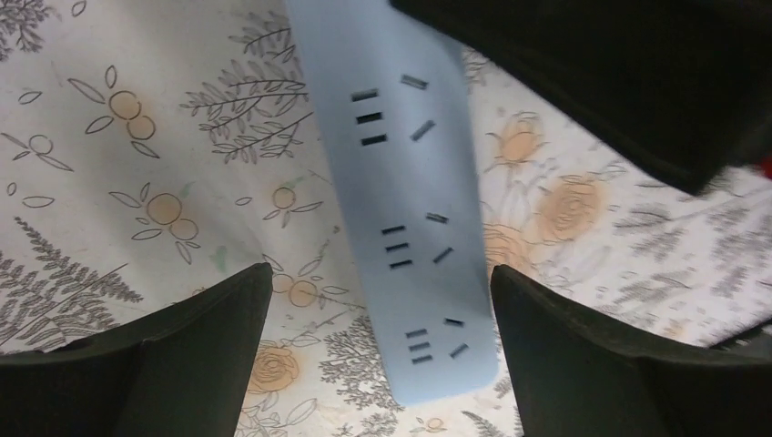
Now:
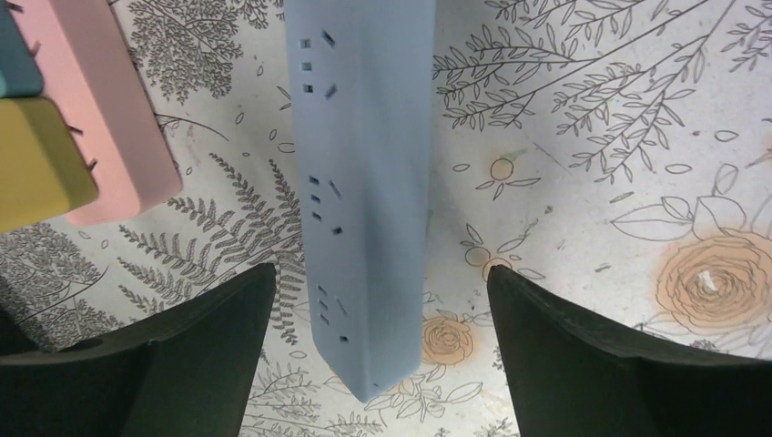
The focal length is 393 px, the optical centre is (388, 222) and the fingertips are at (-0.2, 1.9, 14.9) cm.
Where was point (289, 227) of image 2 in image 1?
[63, 288]
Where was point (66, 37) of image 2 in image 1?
out of view
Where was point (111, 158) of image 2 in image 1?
out of view
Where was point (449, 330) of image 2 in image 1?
[271, 357]
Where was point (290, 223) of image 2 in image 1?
[64, 284]
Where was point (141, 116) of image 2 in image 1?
out of view
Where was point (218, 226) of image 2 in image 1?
out of view
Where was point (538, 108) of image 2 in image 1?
[305, 137]
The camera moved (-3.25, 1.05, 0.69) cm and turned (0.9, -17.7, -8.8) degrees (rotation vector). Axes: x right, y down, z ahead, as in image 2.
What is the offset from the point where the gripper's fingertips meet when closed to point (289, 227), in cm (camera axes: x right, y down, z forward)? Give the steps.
In image 1: (63, 288)
Lens distortion: small
With the camera's turn undone = (63, 288) rotated by (-0.9, 17.7, 8.8) degrees = (224, 249)
Shift in x = 224 − 289 = -65 px
Pixels from centre = 224 − 388 = -164 px
Depth = (focal length × move right − pixels from centre × move ahead) / shift = (393 × (-3.25) − (-164) × 0.69) / (-65) = (-1277.25 − (-113.16)) / (-65) = -1164.09 / (-65) = 17.9 cm
Right of the camera = (x − centre x) × depth / focal length = (289 − 388) × 17.9 / 393 = -4.5 cm
Down from the camera = (y − centre y) × depth / focal length = (227 − 222) × 17.9 / 393 = 0.2 cm
From the fingertips = (right, down, depth) − fingertips = (-4.5, 0.2, 17.9) − (-0.2, 1.9, 14.9) = (-4.3, -1.7, 3.0) cm
Between the fingers? no
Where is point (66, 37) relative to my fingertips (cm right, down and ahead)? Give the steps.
In image 1: out of view, so can't triangulate
Depth by eye ≈ 13.3 cm
Right of the camera ≈ -11.1 cm
Down from the camera ≈ -6.4 cm
From the fingertips = (right, down, depth) − fingertips = (-11.1, -6.4, 13.3) − (-0.2, 1.9, 14.9) = (-10.9, -8.3, -1.6) cm
Between the fingers? no
